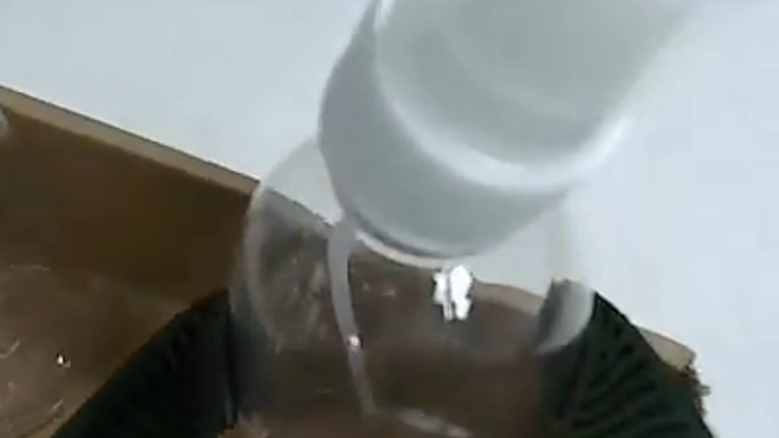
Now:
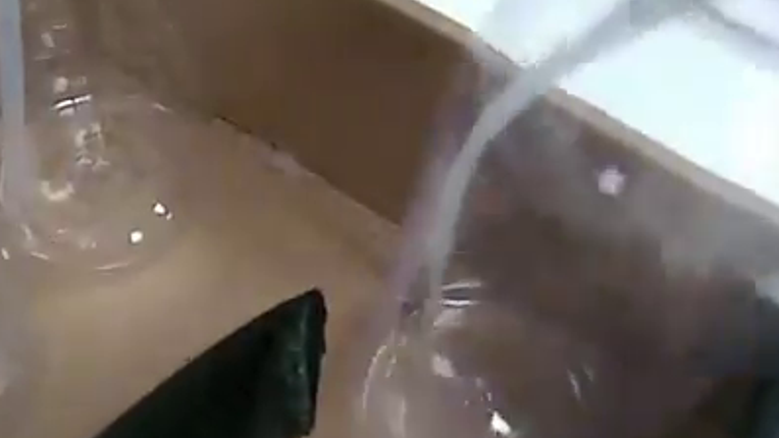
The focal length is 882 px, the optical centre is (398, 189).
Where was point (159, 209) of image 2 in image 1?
[60, 360]
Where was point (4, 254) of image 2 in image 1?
out of view
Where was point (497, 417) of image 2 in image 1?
out of view
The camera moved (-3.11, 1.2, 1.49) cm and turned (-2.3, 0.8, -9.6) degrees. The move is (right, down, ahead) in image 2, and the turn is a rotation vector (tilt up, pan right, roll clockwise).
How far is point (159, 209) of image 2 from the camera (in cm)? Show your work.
Same point in image 1: (60, 360)
Lens distortion: small
With the camera's turn undone = (60, 360) rotated by (2.3, -0.8, 9.6) degrees = (27, 265)
Disparity in x = 27 - 159 = -132 px
Pixels from centre = 27 - 398 = -371 px
Depth = (focal length * move right - pixels from centre * move ahead) / disparity = (882 * (-3.11) - (-371) * 1.49) / (-132) = (-2743.02 - (-552.79)) / (-132) = -2190.23 / (-132) = 16.6 cm
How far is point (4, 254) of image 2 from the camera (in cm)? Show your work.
Same point in image 1: out of view, so can't triangulate
Depth ≈ 15.7 cm
